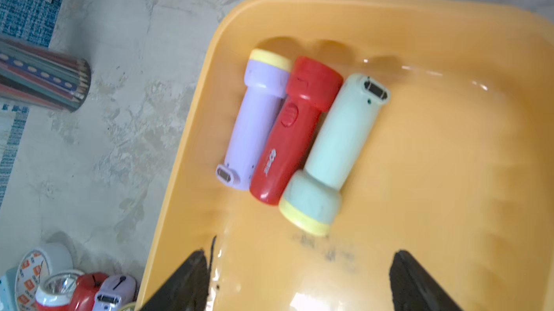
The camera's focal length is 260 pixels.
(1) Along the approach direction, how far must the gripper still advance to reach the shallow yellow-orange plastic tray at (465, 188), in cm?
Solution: 9.7 cm
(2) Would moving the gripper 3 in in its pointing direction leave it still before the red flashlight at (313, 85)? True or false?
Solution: True
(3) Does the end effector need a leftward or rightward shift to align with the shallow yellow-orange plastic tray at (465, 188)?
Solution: Right
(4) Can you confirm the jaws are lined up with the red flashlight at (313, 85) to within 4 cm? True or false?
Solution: True
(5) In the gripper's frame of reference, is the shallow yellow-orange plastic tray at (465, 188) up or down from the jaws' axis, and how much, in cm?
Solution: Down by 4.5 cm
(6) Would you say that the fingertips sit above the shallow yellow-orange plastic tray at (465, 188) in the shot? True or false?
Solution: False
